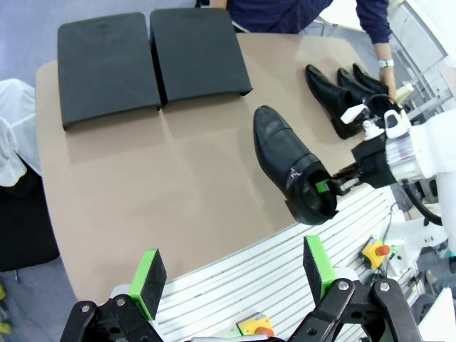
Prompt: Quick check: the shoe at (287, 162) wider than 0.072m? Reply YES or NO.
Response: YES

Prompt: How far is it from the shoe at (287, 162) over to the white bag at (18, 119)? Give it in meters. Leave out the unit.
Response: 0.835

Prompt: How far from the camera would you say the white bag is? Give it in meters. Leave out the unit.
Response: 0.630

Prompt: Check the length of the shoe at (287, 162). Give it in meters. Leave out the unit.
Response: 0.266

Prompt: At what distance from the camera does the shoe at (287, 162) appear? Give it in meters. Leave out the unit.
Response: 0.493

